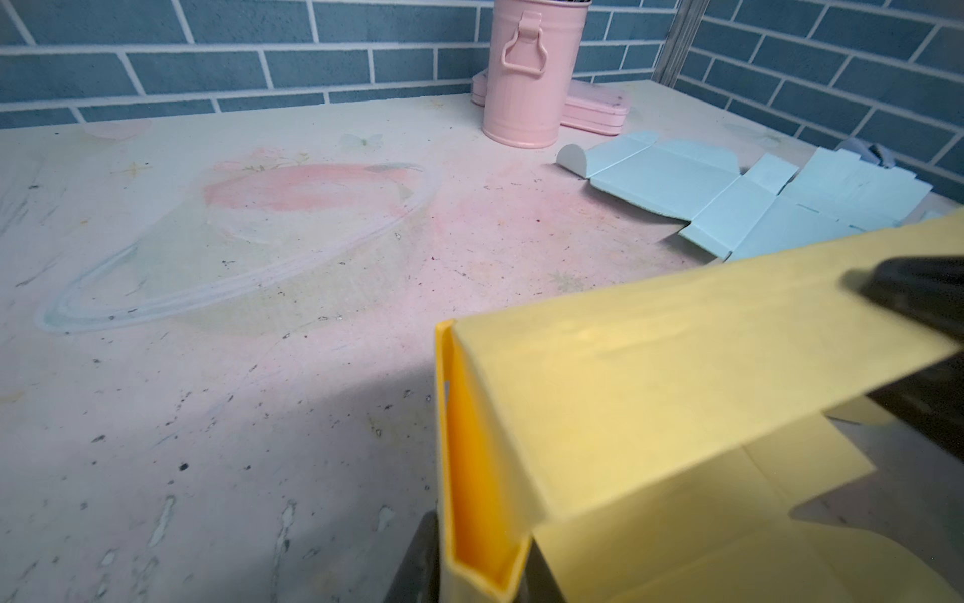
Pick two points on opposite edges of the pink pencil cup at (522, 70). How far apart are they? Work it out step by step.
True size ≈ 8.7 cm
Endpoints: (488, 67), (572, 76)
Apparent size = √((572 - 488)² + (76 - 67)²) = 84 px
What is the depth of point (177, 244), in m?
0.233
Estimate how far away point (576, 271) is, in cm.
24.9
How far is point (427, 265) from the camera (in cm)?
23.8
